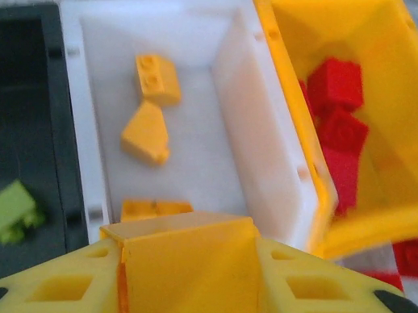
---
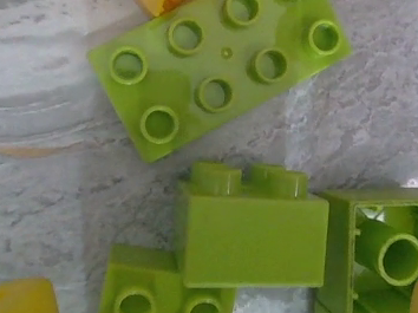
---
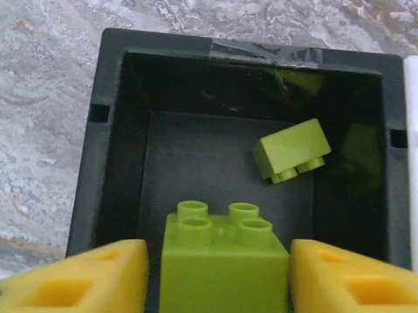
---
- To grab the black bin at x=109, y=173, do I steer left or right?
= left
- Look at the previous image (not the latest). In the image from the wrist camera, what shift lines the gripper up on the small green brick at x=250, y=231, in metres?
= right: 0.004, up: 0.009
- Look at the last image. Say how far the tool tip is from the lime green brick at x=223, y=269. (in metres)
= 0.008
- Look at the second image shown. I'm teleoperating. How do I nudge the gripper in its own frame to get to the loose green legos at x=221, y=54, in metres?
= left: 0.003, up: 0.038, forward: 0.046
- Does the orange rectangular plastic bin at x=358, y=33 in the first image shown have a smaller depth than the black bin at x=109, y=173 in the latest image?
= no
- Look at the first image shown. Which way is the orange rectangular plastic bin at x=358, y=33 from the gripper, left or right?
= right
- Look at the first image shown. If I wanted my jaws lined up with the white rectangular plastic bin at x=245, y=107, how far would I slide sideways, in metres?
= right: 0.039
